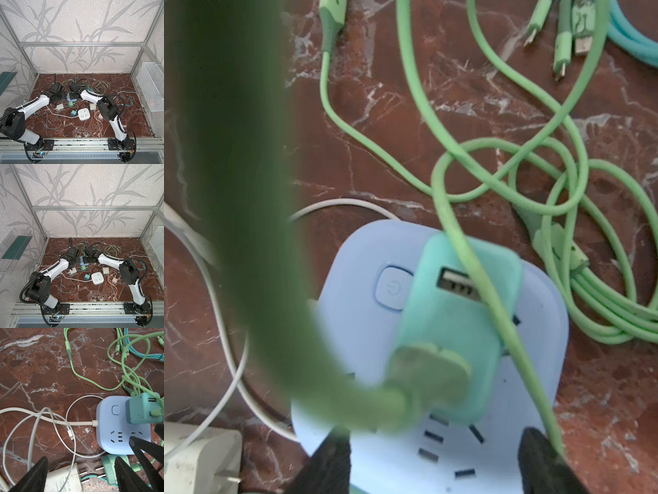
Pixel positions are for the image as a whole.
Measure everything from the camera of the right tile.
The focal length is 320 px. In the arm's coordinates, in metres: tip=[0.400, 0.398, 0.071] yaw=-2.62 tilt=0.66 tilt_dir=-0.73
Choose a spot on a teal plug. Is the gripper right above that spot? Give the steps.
Teal plug: at (455, 329)
Where the gripper would land: (443, 416)
Offset right in the picture ≈ 0.013 m
Offset up in the picture ≈ 0.032 m
Picture right, in the arm's axes = (cos(yaw), sin(yaw)) = (cos(-2.62), sin(-2.62)) = (-0.867, -0.498)
Picture up, in the arm's axes = (-sin(yaw), cos(yaw)) = (0.498, -0.867)
Move = offset right × picture right + offset up × picture up = 0.013 × (-0.867, -0.498) + 0.032 × (0.498, -0.867) = (0.005, -0.034) m
New position = tip + move = (0.400, 0.398) + (0.005, -0.034) = (0.405, 0.364) m
Distance to move = √(0.005² + (-0.034)²) = 0.034 m
Lined up (within 0.02 m)? 0.034 ≥ 0.02, so no
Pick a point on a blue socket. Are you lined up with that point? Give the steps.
Blue socket: at (363, 349)
Where the gripper would land: (443, 416)
Offset right in the picture ≈ -0.032 m
Offset up in the picture ≈ 0.023 m
Picture right, in the arm's axes = (cos(yaw), sin(yaw)) = (cos(-2.62), sin(-2.62)) = (-0.867, -0.498)
Picture up, in the arm's axes = (-sin(yaw), cos(yaw)) = (0.498, -0.867)
Move = offset right × picture right + offset up × picture up = -0.032 × (-0.867, -0.498) + 0.023 × (0.498, -0.867) = (0.039, -0.004) m
New position = tip + move = (0.400, 0.398) + (0.039, -0.004) = (0.439, 0.394) m
Distance to move = √(0.039² + (-0.004)²) = 0.039 m
Lined up (within 0.02 m)? 0.039 ≥ 0.02, so no
